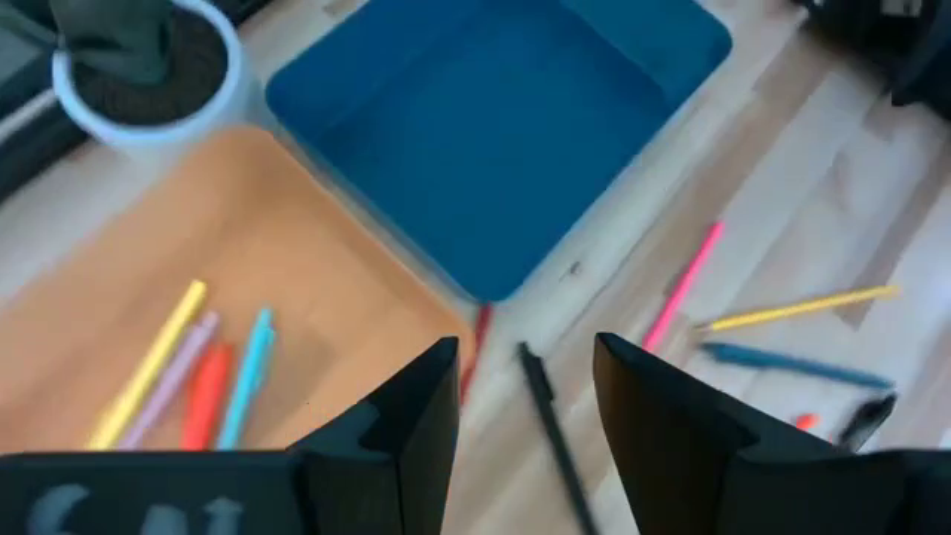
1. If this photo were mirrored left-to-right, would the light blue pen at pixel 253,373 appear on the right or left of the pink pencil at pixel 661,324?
right
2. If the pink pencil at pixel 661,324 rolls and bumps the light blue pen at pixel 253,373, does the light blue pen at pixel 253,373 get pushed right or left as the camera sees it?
left
